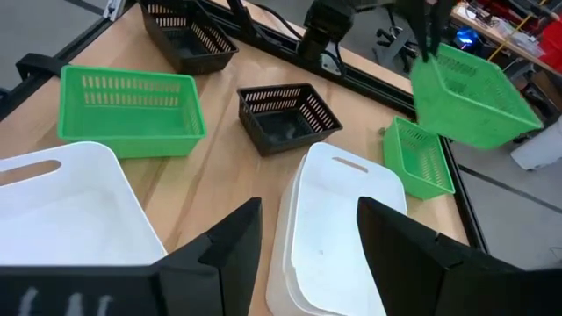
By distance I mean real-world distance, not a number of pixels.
The spot at (127, 210) and the spot at (369, 85) are 58 cm apart.
Measured from the camera, the spot at (190, 75) is 47 cm away.
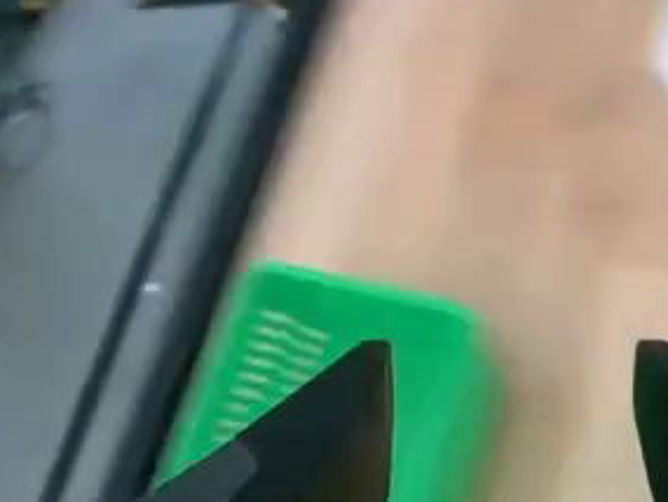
The spot at (495, 428) and the spot at (662, 238) are 10 cm apart.
Measured from the camera, the spot at (495, 428) is 30 cm away.
